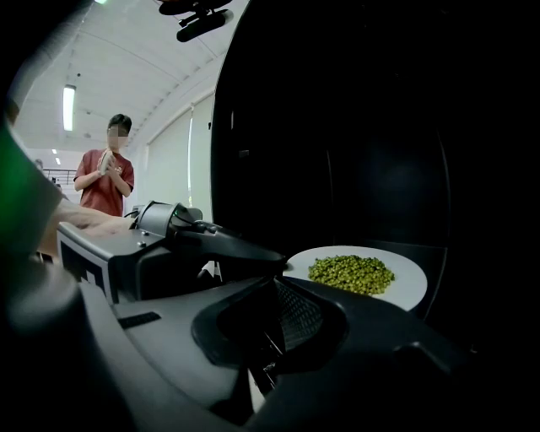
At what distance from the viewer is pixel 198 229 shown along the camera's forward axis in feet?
0.406

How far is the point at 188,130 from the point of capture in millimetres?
1454

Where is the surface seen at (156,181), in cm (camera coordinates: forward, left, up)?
(178.4, 205.0, 59.6)

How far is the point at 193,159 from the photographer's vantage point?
1.434 meters

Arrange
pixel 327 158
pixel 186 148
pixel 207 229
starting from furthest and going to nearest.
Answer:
1. pixel 186 148
2. pixel 327 158
3. pixel 207 229

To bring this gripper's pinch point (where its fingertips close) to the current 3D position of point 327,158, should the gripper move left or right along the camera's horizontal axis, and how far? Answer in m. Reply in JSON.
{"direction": "right", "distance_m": 0.166}

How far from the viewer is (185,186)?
1.515m

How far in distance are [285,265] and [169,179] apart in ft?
7.506

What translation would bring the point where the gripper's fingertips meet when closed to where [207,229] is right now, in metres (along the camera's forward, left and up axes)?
(0.018, 0.060, 0.038)

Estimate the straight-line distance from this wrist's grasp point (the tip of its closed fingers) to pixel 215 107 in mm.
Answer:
294

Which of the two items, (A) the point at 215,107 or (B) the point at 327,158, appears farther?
(B) the point at 327,158

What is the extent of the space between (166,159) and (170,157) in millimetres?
112

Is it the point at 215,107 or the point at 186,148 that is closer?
the point at 215,107

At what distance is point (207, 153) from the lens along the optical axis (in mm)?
1350

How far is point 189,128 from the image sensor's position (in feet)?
4.744

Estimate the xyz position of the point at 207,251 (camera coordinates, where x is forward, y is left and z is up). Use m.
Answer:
(0.107, 0.058, -0.033)

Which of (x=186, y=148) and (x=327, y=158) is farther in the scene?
(x=186, y=148)

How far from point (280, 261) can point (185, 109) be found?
2.558 metres

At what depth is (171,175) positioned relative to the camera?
1.612 meters

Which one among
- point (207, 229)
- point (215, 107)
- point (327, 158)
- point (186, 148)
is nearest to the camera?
point (207, 229)

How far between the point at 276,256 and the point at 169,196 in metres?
2.231

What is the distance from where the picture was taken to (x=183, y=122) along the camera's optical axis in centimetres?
149.3

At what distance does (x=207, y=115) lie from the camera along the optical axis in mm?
1319

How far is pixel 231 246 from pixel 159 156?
2.807 m

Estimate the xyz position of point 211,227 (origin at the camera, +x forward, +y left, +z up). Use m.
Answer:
(0.127, 0.064, -0.013)

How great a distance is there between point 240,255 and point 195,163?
176.3 cm
